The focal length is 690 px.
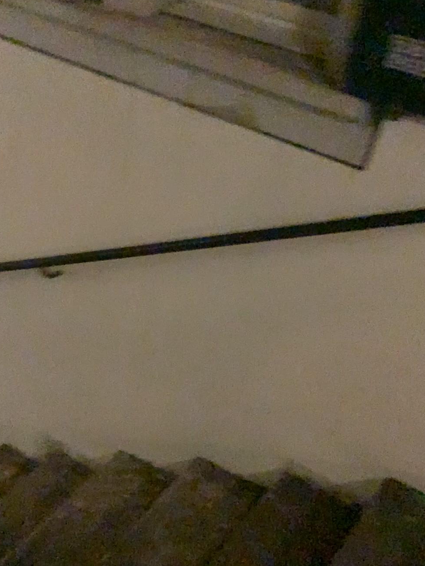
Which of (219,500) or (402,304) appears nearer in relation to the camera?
(402,304)

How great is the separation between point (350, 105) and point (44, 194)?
1125 mm

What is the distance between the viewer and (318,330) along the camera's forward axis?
78.7 inches

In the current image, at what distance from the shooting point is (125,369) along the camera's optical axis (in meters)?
2.49

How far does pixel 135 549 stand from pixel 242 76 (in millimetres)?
1400

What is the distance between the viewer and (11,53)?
7.02ft

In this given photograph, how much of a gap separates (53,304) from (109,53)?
98 cm

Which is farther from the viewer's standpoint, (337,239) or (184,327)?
(184,327)

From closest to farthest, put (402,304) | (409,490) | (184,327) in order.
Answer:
(402,304), (409,490), (184,327)

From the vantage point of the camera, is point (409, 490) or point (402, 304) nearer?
point (402, 304)

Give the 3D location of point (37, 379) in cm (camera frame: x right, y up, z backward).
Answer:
(-71, -39, -277)

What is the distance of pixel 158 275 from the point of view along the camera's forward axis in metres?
2.24

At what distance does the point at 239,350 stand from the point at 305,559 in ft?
2.08

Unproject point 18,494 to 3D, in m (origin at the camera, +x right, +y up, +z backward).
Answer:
(-0.75, -0.81, -2.63)

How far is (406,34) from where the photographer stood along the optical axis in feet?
4.96

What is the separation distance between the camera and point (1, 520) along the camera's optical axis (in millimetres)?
2482

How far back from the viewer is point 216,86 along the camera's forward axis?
185cm

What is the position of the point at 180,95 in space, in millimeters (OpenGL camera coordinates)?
(-88, 518, -1913)

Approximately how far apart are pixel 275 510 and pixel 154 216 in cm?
98

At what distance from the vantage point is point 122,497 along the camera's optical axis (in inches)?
96.0

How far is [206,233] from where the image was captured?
2063 mm

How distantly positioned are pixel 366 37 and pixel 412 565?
131cm

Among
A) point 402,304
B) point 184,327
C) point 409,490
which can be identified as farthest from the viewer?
point 184,327
